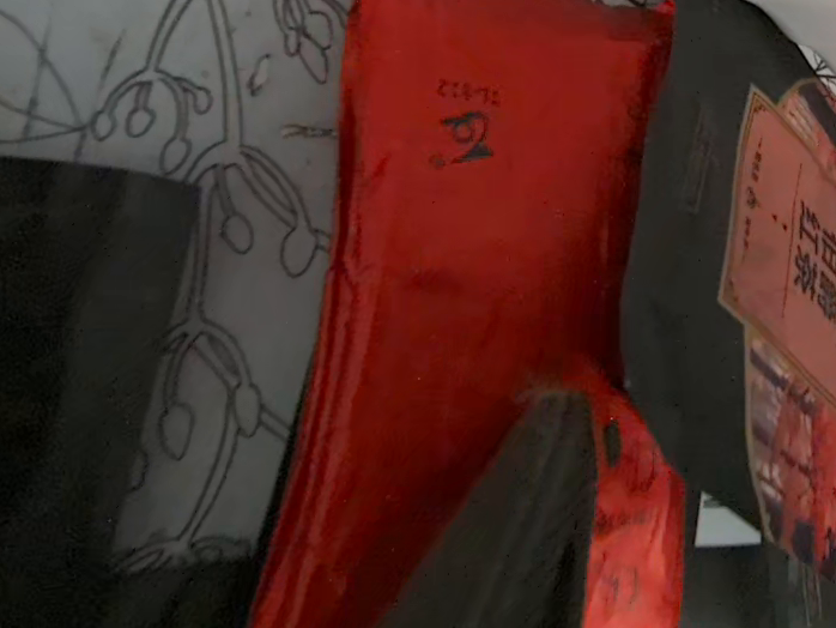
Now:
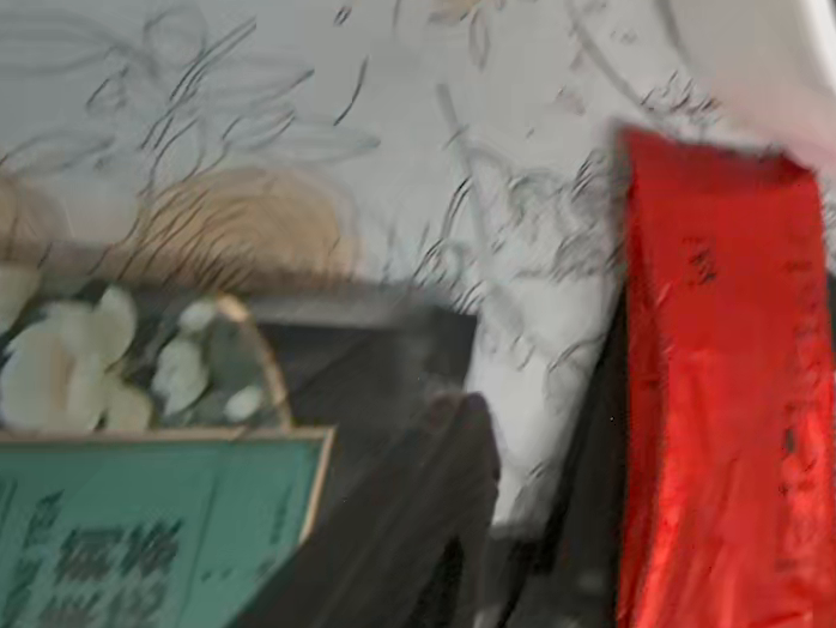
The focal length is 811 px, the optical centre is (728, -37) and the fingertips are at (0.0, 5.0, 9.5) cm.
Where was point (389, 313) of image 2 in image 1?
[25, 181]
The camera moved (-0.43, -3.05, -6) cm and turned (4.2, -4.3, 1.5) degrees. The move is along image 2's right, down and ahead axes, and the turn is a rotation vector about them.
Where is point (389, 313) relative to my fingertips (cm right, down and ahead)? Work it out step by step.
Same point in image 1: (25, 181)
Lens distortion: small
Corrected for the turn = (25, 181) rotated by (-4.2, 4.3, -1.5) degrees = (117, 248)
Shift in x = 117 - 389 = -272 px
Pixels from centre = 117 - 728 = -611 px
Depth = (focal length · move right - pixels from centre · move ahead) / shift = (811 · (-0.43) - (-611) · (-6)) / (-272) = (-348.73 - 3666) / (-272) = -4014.73 / (-272) = 14.8 cm
Right of the camera ≈ -6.2 cm
Down from the camera ≈ 6.0 cm
Offset = (right, down, depth) - fingertips = (-6.2, 6.0, 14.8) - (0.0, 5.0, 9.5) = (-6.2, 1.0, 5.3) cm
Would closing now pinch that exact spot? no
